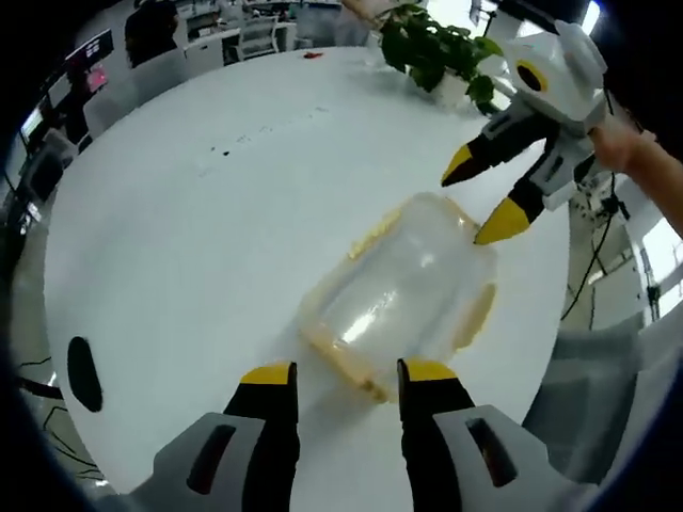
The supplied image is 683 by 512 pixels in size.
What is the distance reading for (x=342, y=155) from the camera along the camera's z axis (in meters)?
0.317

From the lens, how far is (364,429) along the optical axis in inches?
6.51

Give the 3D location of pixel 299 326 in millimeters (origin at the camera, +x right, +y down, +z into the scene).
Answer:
(-44, 66, 201)

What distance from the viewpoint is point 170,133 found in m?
0.305

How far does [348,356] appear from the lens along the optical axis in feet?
0.430

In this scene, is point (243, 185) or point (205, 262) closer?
point (205, 262)

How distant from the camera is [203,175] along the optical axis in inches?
10.43

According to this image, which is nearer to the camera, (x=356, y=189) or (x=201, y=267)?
(x=201, y=267)

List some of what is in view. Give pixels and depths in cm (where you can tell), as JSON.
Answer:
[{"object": "potted green plant", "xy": [432, 48]}, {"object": "clear plastic food container", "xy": [400, 288]}, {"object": "white table", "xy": [192, 245], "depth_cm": 21.7}]

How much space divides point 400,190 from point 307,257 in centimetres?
16.4

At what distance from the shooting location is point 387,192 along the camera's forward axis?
296 mm

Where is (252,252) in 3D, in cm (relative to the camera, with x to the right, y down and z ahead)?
(-10.0, -0.5, 22.7)

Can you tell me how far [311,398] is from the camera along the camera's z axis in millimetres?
173

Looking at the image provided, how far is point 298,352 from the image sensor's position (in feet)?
0.626

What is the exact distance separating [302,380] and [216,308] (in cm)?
10.8

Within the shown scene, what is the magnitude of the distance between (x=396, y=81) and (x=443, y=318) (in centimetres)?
70.4

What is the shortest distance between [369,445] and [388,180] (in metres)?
0.325

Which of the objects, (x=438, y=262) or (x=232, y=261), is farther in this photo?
(x=438, y=262)
